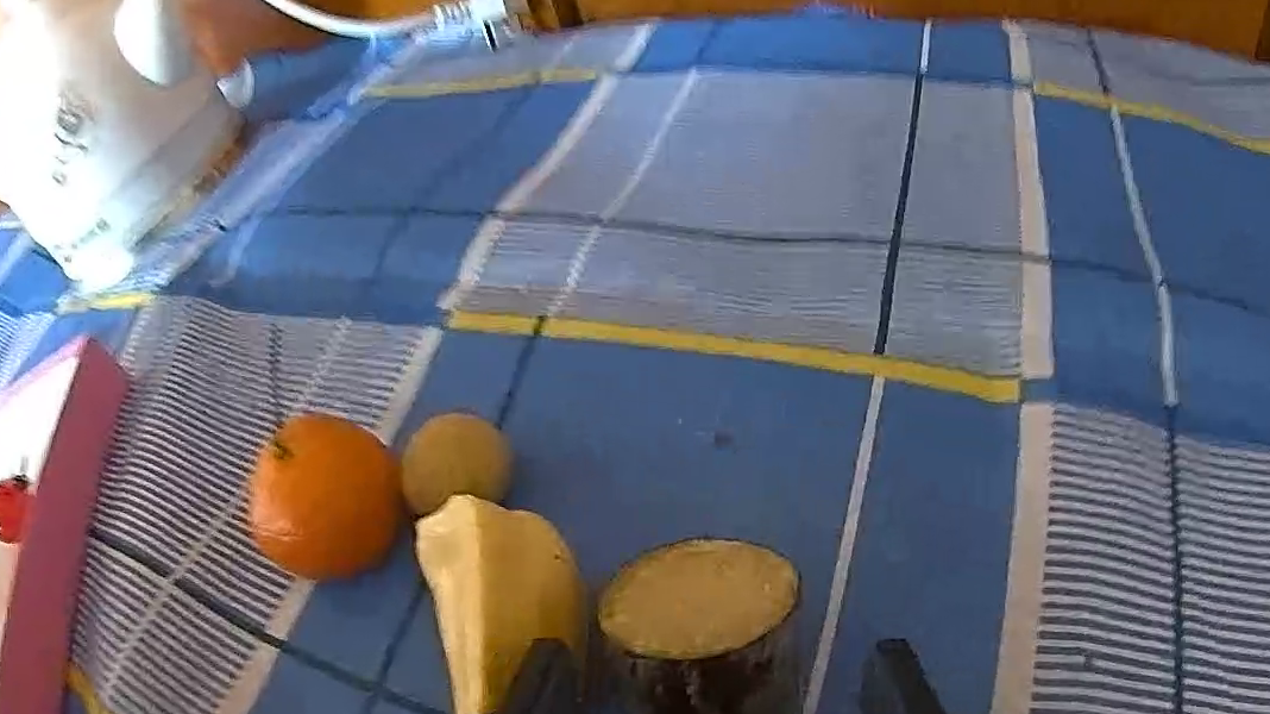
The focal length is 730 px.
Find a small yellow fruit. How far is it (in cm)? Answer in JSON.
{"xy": [459, 452], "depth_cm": 16.2}
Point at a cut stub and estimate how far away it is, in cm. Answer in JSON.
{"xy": [697, 619], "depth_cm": 11.7}
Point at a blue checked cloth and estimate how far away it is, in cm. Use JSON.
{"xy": [1245, 442], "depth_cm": 15.0}
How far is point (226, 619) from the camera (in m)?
0.162
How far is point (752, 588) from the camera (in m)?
0.122
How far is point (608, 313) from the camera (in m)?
0.203
